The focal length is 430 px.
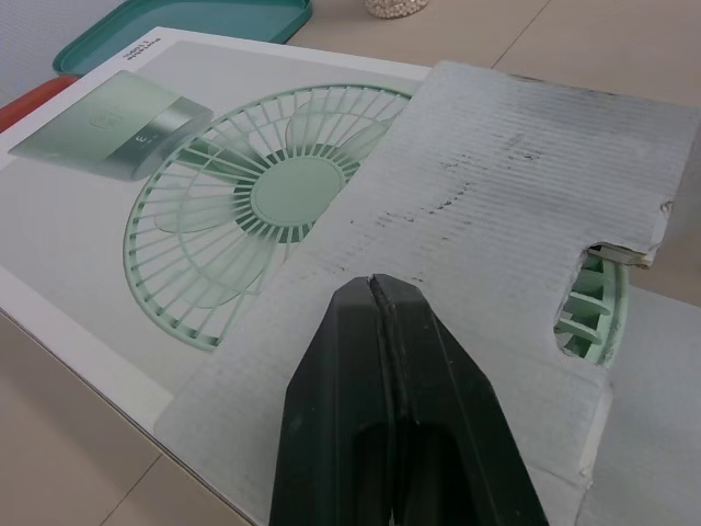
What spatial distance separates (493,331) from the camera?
0.301 feet

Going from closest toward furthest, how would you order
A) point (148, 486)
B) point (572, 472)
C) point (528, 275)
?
point (572, 472) → point (528, 275) → point (148, 486)

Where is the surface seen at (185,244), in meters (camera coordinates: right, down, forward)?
(-0.048, -0.005, 0.123)

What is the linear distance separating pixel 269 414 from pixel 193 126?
11.6 cm

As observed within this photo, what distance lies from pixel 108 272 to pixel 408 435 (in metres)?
0.102

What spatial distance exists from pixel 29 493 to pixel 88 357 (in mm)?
131

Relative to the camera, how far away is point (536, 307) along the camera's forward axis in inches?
3.68

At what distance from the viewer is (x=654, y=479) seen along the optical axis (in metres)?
0.141

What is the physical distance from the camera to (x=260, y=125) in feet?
0.497

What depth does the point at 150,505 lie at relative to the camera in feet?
0.558

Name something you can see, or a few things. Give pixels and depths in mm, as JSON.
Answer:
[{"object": "pale green fan", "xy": [586, 312], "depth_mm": 94}]

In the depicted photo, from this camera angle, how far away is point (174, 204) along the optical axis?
5.30 inches

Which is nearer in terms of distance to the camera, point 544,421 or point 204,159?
point 544,421

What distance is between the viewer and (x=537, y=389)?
0.084m

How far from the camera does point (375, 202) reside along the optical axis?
0.391ft

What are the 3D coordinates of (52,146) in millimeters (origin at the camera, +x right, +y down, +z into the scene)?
(-120, -46, 169)

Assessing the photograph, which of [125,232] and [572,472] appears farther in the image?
[125,232]

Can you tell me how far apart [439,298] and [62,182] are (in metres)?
0.141
